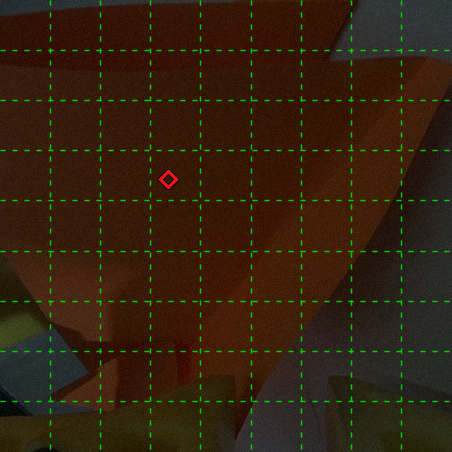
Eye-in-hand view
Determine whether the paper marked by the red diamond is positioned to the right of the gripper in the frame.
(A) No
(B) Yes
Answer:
(A)
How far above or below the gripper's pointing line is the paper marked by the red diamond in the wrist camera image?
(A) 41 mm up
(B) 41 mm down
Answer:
(A)
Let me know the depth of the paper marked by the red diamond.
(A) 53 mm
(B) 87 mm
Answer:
(B)
